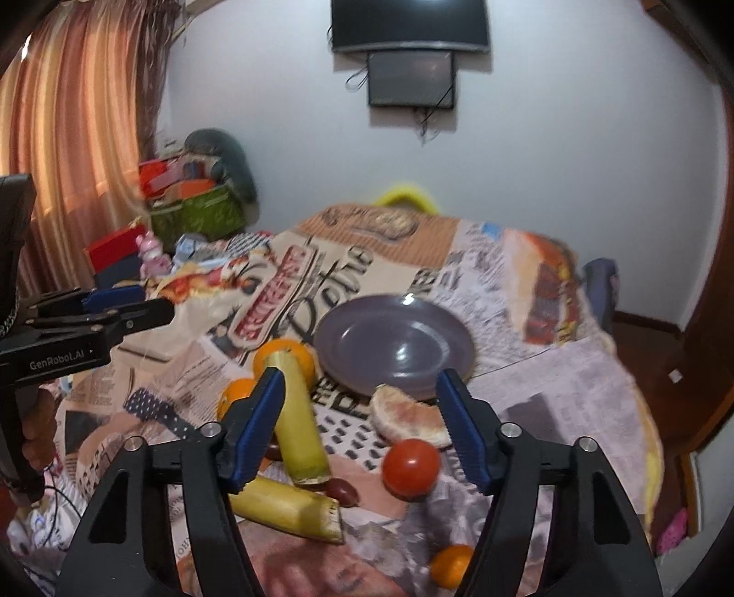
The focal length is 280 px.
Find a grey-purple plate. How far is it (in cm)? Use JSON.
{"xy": [395, 345], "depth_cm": 34.3}
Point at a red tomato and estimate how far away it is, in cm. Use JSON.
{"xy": [412, 469], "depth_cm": 17.9}
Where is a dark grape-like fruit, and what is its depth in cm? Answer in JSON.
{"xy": [343, 490], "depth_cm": 18.2}
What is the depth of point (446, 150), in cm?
113.0
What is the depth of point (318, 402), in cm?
27.7
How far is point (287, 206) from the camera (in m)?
1.536
